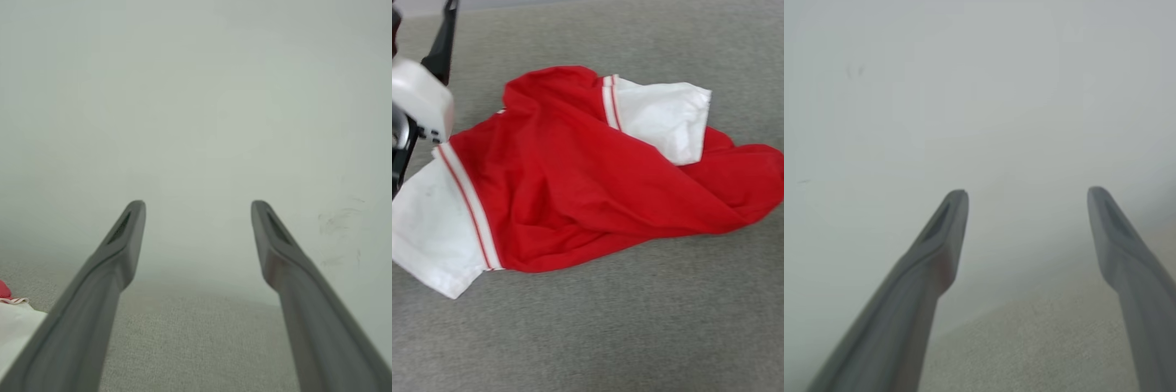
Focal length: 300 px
Prompt: Determine the distance from pixel (1078, 231) to the pale wall at (1018, 55). Use centimetres. Return JSON.
Response: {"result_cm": 28.2}

Prompt: distance from camera to the pale wall at (1018, 55) (centimetres)? Return JSON.
Response: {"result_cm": 35.2}

Prompt: From this vantage point, how far off is pixel (1157, 70) (centimetres)? Return JSON.
Response: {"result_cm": 37.3}

